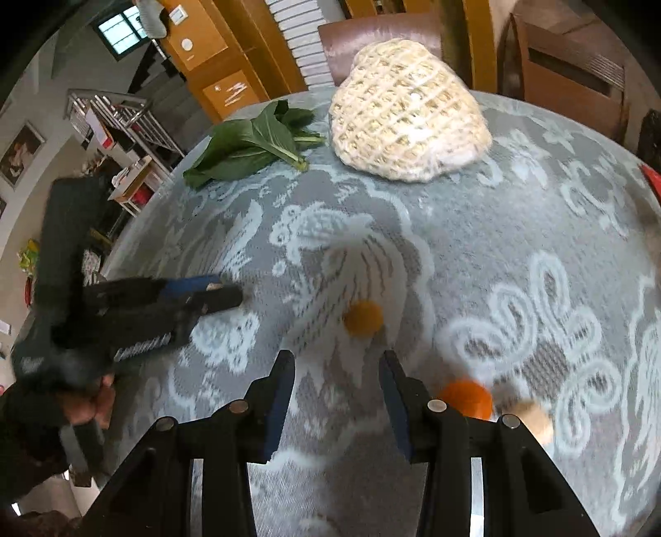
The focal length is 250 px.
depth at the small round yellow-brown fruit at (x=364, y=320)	15.4 cm
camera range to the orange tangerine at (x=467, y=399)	10.6 cm
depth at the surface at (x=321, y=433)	15.2 cm
